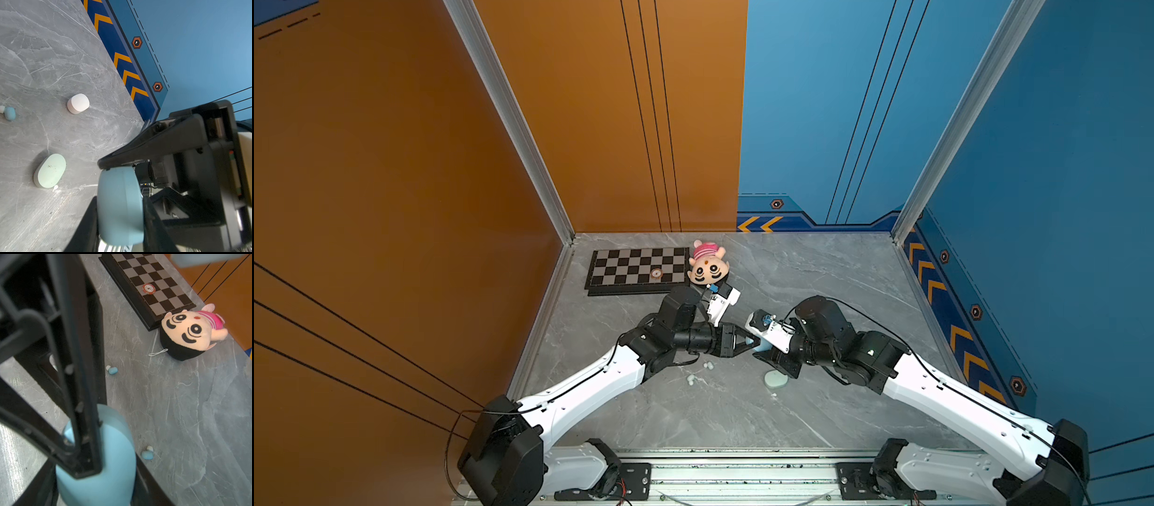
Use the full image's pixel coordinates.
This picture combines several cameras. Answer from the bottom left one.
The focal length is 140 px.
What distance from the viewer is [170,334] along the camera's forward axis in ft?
1.190

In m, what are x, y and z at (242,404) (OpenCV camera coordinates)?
(0.285, 0.056, 0.438)

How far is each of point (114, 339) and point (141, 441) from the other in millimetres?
238

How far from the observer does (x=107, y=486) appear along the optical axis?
0.070 metres

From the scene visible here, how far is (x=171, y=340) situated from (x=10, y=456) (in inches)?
15.91

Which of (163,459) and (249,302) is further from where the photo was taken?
(249,302)

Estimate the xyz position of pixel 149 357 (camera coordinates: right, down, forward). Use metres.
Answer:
(0.057, -0.056, 0.394)

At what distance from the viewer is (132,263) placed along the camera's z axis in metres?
0.453

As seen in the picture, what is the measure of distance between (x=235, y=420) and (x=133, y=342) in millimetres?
302

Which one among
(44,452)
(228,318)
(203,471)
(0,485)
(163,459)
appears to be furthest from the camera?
(228,318)

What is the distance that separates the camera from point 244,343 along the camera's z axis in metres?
0.540

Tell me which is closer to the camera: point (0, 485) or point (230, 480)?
point (0, 485)

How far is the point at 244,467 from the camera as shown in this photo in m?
0.374

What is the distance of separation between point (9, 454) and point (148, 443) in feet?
0.882

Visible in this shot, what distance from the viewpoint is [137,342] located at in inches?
15.69

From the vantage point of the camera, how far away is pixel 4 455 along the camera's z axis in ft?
0.701

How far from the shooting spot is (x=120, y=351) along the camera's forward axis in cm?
36.9

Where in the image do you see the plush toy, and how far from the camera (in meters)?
(189, 334), 0.345 meters
